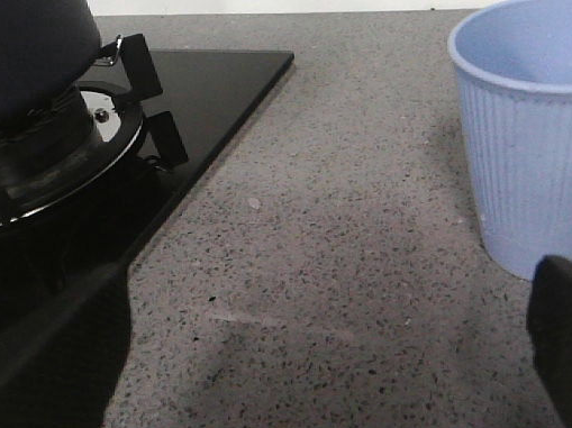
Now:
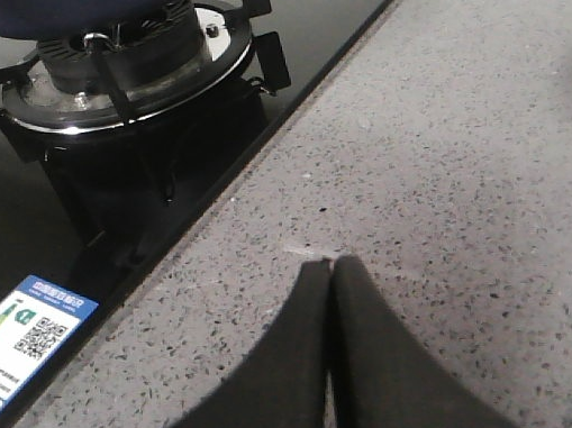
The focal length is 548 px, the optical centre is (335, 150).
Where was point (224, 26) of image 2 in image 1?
[113, 110]
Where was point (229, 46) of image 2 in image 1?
[120, 130]
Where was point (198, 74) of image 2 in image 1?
[86, 163]
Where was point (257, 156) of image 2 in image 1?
[147, 246]
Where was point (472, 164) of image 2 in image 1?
[354, 238]
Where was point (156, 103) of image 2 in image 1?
[41, 198]
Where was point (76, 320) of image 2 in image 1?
out of view
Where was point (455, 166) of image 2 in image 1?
[338, 241]
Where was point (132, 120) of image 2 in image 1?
[14, 219]
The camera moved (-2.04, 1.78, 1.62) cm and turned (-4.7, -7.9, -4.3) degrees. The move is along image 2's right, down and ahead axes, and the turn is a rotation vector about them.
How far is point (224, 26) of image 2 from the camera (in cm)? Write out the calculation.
In image 1: (113, 110)
Lens distortion: small
With the camera's turn undone = (113, 110) rotated by (4.7, 7.9, 4.3) degrees = (200, 54)
Shift in y = 54 - 26 = 28 px
Pixels from centre = 54 - 150 = -96 px
Depth = (focal length × move down - pixels from centre × move ahead) / shift = (548 × 1.78 - (-96) × 1.62) / 28 = (975.44 - (-155.52)) / 28 = 1130.96 / 28 = 40.4 cm
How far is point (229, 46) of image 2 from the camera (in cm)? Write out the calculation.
In image 1: (120, 130)
Lens distortion: small
With the camera's turn undone = (120, 130) rotated by (4.7, 7.9, 4.3) degrees = (206, 74)
Shift in y = 74 - 46 = 28 px
Pixels from centre = 74 - 150 = -76 px
Depth = (focal length × move down - pixels from centre × move ahead) / shift = (548 × 1.78 - (-76) × 1.62) / 28 = (975.44 - (-123.12)) / 28 = 1098.56 / 28 = 39.2 cm
